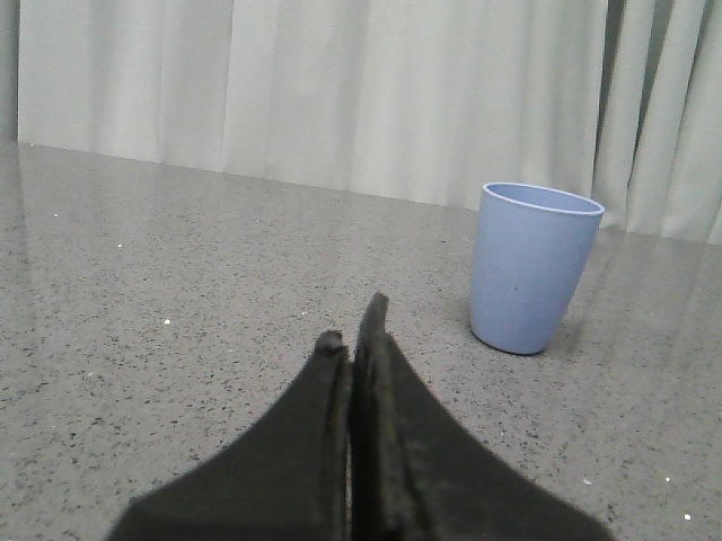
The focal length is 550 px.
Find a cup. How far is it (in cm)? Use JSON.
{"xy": [531, 266], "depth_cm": 34.8}
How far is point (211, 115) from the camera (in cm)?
75.6
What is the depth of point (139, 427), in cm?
25.5
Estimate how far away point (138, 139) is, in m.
0.772
